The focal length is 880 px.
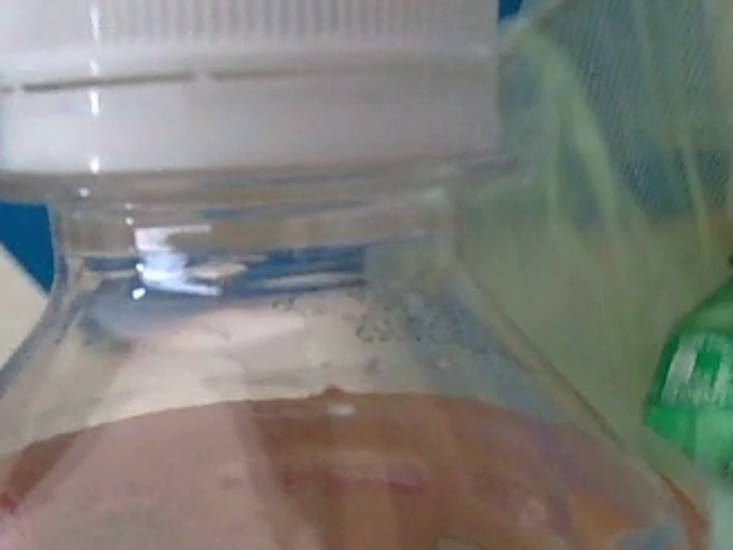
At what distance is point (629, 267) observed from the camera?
1.159 feet

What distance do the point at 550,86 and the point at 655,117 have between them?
0.055m

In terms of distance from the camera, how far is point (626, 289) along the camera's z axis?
35.4 cm

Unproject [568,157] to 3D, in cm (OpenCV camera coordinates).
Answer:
(7.0, -4.0, 31.6)

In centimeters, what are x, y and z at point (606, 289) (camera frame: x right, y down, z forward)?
(9.2, 0.6, 34.6)

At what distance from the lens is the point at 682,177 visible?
1.178 ft

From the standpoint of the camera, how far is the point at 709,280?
37.7 cm

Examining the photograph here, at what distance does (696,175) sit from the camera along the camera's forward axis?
36.2 centimetres

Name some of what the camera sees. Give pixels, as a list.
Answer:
- white-capped bottle (282, 490)

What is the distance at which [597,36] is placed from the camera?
1.025 feet

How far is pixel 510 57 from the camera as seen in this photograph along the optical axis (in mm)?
296

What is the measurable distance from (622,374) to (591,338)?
0.087 feet

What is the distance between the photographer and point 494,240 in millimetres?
294
